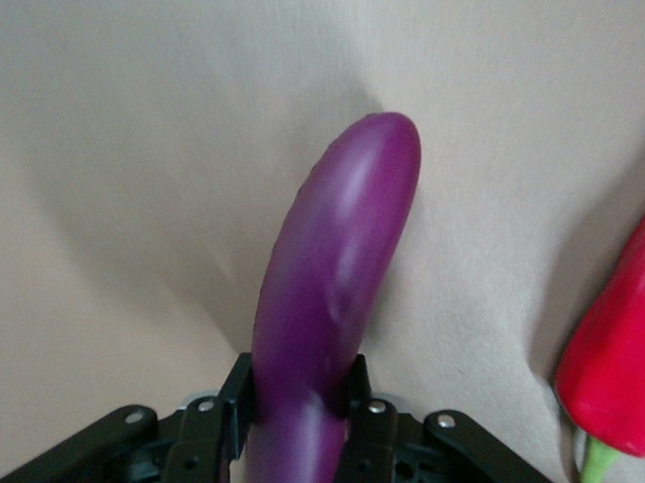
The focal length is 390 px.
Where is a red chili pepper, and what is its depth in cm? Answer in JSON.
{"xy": [601, 371], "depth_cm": 14.2}
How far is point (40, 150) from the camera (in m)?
0.171
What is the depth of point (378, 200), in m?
0.120
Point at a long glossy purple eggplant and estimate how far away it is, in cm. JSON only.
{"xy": [337, 242], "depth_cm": 11.9}
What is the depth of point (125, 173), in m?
0.169
